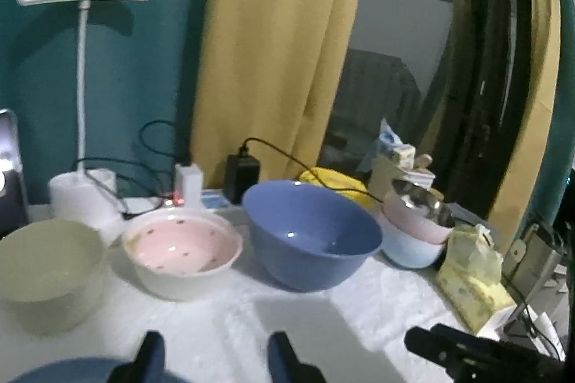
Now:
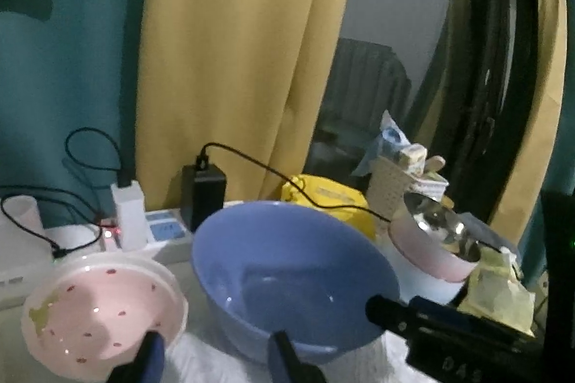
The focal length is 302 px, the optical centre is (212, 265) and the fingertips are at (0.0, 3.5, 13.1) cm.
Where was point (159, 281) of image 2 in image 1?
[218, 227]
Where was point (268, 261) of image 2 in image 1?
[292, 223]
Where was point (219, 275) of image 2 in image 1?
[257, 228]
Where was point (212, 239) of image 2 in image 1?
[254, 201]
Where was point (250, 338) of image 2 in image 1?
[287, 268]
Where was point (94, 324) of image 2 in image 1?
[165, 260]
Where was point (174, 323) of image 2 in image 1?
[228, 255]
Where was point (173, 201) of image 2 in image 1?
[217, 183]
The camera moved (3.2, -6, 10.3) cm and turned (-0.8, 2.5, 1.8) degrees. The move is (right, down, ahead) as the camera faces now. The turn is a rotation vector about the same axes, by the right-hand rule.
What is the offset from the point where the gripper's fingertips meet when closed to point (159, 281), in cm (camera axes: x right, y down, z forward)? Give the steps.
In image 1: (218, 227)
Lens distortion: small
With the camera's turn undone = (218, 227) rotated by (0.8, -2.5, -1.8) degrees = (204, 223)
Parallax in y = 223 - 281 = -58 px
Pixels from centre = 223 - 265 = -42 px
Depth = (focal length * move down - pixels from centre * move ahead) / parallax = (302 * (-6) - (-42) * 10.3) / (-58) = (-1812 - (-432.6)) / (-58) = -1379.4 / (-58) = 23.8 cm
Right of the camera = (x - centre x) * depth / focal length = (159 - 212) * 23.8 / 302 = -4.2 cm
Down from the camera = (y - centre y) * depth / focal length = (281 - 265) * 23.8 / 302 = 1.3 cm
Offset = (right, down, depth) - fingertips = (-4.2, 1.3, 23.8) - (0.0, 3.5, 13.1) = (-4.2, -2.2, 10.7) cm
Between the fingers? no
